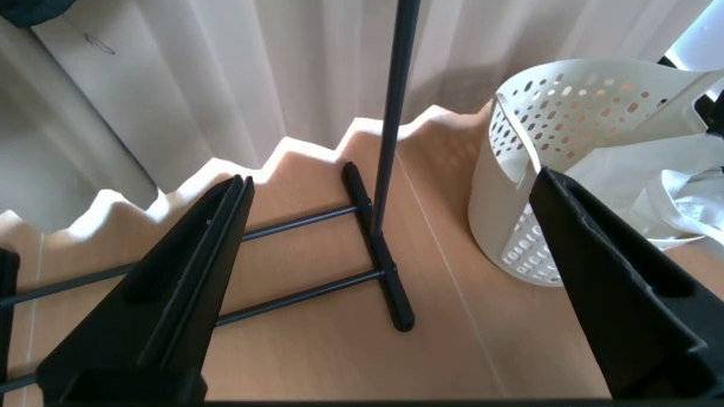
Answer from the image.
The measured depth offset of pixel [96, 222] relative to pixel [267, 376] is 0.151 metres.
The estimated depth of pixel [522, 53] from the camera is 0.913 metres.
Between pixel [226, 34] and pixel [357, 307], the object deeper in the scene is pixel [357, 307].
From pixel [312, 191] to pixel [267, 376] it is 0.412 metres.
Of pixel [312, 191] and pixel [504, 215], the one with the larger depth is pixel [312, 191].
